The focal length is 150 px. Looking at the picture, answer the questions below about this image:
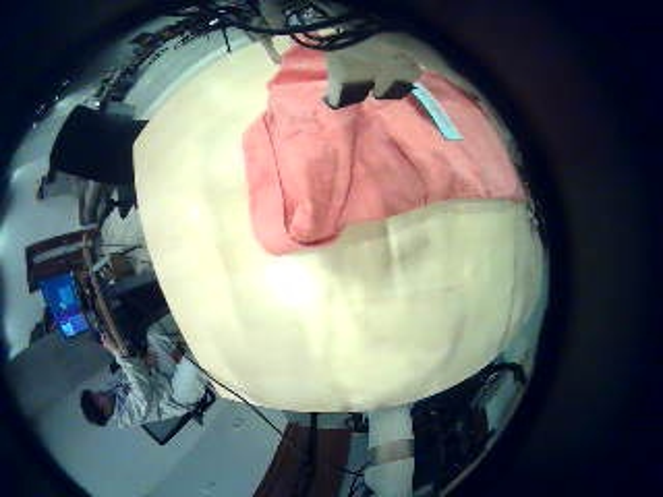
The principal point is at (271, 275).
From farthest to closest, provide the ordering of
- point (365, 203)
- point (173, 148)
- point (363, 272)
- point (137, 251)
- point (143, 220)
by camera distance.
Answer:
point (137, 251), point (143, 220), point (173, 148), point (363, 272), point (365, 203)

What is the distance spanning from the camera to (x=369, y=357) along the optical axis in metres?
0.180

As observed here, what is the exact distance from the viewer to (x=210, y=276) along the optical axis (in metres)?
0.239

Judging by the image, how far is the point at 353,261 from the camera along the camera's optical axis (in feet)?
0.521

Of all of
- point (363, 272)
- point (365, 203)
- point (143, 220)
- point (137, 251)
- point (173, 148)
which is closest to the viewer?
point (365, 203)

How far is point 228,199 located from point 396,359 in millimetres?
326

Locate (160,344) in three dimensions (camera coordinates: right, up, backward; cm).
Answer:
(-74.5, -46.9, -85.3)

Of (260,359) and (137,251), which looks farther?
(137,251)

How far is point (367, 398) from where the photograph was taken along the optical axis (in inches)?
7.84

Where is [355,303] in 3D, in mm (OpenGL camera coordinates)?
(101, -33, -170)

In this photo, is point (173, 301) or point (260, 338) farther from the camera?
point (173, 301)

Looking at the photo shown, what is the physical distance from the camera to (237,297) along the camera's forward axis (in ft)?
0.756

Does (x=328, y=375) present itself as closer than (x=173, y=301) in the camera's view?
Yes

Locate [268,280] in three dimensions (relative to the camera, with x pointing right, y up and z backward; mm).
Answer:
(-4, -7, -203)

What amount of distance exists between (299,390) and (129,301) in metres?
1.938

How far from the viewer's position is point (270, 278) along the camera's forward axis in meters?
0.201

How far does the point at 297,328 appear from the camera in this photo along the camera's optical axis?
0.208 meters

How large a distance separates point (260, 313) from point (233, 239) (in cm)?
11.3

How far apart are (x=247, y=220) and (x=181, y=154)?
18.6 centimetres

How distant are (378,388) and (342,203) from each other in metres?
0.284

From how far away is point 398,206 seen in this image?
0.104 meters

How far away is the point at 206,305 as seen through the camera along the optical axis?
0.262 metres

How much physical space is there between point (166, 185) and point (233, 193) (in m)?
0.158
